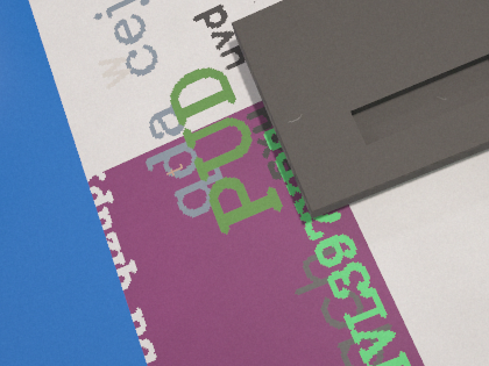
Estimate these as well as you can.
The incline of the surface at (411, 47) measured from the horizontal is 0°.
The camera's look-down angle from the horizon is 73°.
